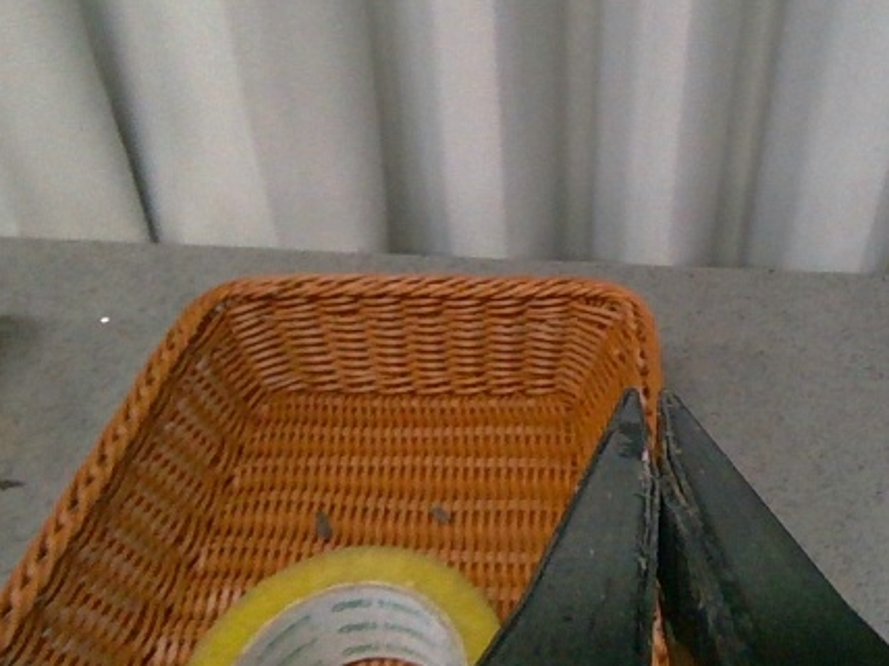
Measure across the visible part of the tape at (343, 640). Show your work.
True span ≈ 10.0 cm
Edge pixels: (201, 642), (492, 609)
Apparent span = √((492 - 201)² + (642 - 609)²) = 293 px
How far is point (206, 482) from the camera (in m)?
0.396
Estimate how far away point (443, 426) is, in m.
0.436
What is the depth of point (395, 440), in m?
0.427
